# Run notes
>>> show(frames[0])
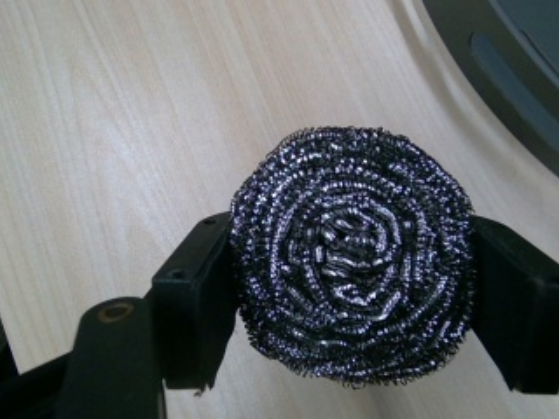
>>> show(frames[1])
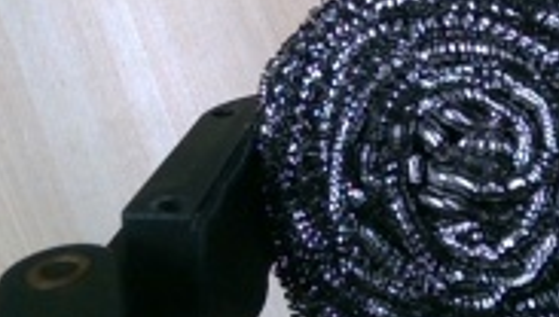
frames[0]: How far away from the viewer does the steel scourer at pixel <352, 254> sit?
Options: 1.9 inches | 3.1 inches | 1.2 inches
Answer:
3.1 inches
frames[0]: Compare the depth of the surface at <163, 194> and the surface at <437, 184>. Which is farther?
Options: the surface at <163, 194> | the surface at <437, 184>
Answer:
the surface at <163, 194>
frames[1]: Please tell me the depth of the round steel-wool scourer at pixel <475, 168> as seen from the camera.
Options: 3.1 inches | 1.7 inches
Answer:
3.1 inches
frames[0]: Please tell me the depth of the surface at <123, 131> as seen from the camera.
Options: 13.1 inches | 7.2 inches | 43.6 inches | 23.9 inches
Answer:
7.2 inches
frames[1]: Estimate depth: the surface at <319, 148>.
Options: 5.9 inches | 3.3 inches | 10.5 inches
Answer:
3.3 inches
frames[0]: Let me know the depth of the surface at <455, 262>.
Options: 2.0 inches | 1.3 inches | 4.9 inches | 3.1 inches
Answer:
3.1 inches
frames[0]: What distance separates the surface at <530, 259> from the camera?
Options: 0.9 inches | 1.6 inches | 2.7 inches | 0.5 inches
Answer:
2.7 inches
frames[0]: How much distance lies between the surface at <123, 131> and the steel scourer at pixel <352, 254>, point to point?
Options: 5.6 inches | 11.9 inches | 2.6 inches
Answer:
5.6 inches
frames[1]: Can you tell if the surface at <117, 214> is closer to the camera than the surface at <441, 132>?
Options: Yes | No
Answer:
No
